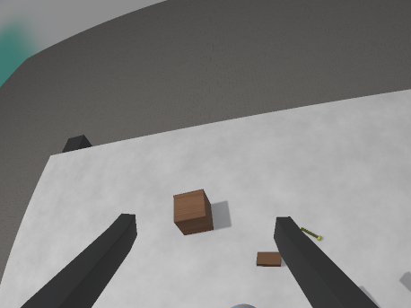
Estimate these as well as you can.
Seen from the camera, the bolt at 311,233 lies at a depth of 0.36 metres.
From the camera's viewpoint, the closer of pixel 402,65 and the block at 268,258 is the block at 268,258.
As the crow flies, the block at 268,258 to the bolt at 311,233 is 0.07 metres.
